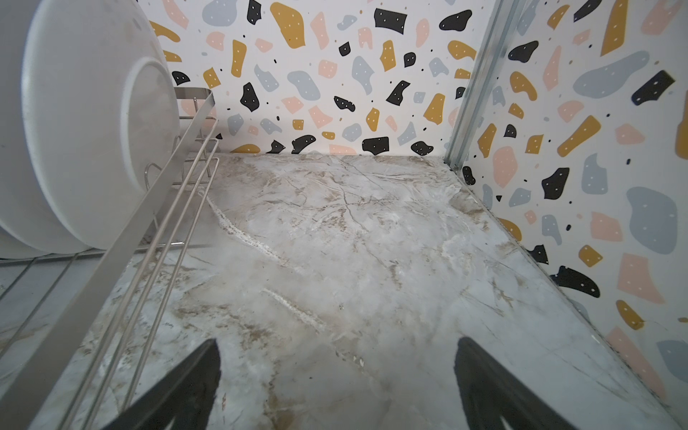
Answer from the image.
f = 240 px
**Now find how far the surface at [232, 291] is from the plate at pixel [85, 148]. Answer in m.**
Going straight from the plate at pixel [85, 148] to the surface at [232, 291] covers 0.141 m.

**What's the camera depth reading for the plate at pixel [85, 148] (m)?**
The camera sees the plate at pixel [85, 148] at a depth of 0.144 m.

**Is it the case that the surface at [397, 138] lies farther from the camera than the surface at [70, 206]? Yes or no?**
yes

